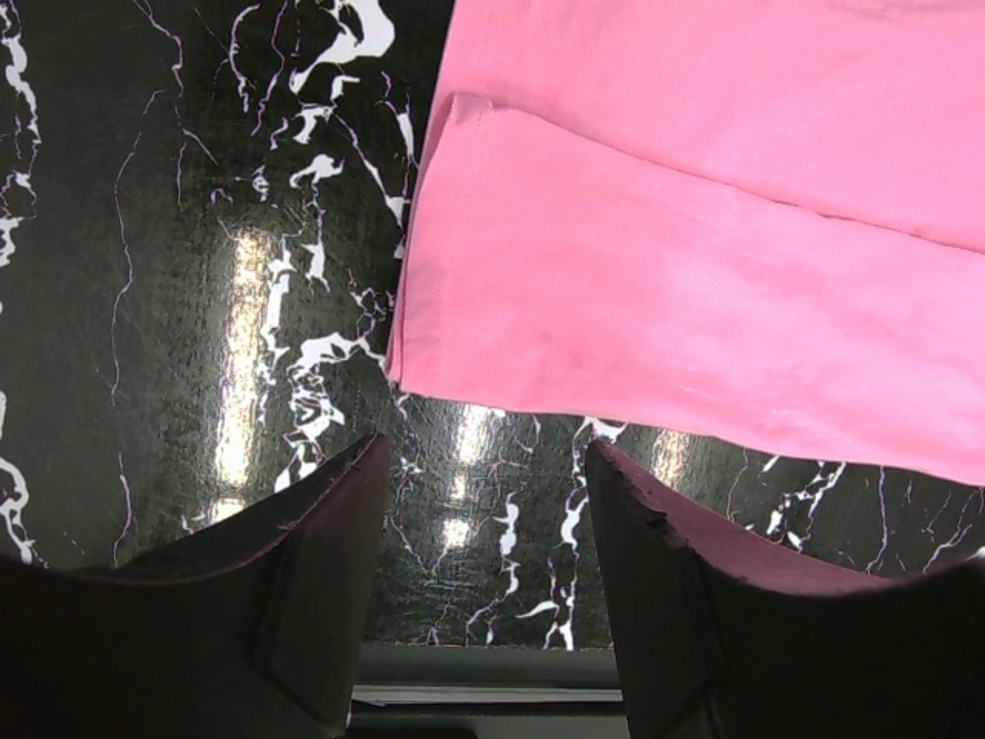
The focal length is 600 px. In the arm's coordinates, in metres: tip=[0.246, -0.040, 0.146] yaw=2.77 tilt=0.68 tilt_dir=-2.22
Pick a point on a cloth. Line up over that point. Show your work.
Cloth: pixel (699, 216)
Going straight down, the gripper lands at: (432, 363)
Offset right in the picture ≈ 0.132 m
Offset up in the picture ≈ 0.065 m
Picture right, in the arm's axes = (cos(yaw), sin(yaw)) = (cos(2.77), sin(2.77)) = (-0.932, 0.363)
Picture up, in the arm's axes = (-sin(yaw), cos(yaw)) = (-0.363, -0.932)
Move = offset right × picture right + offset up × picture up = 0.132 × (-0.932, 0.363) + 0.065 × (-0.363, -0.932) = (-0.147, -0.013) m
New position = tip + move = (0.246, -0.040) + (-0.147, -0.013) = (0.099, -0.053) m
Length of the move = √((-0.147)² + (-0.013)²) = 0.148 m
Lined up to begin with (within 0.02 m)? 0.148 ≥ 0.02, so no
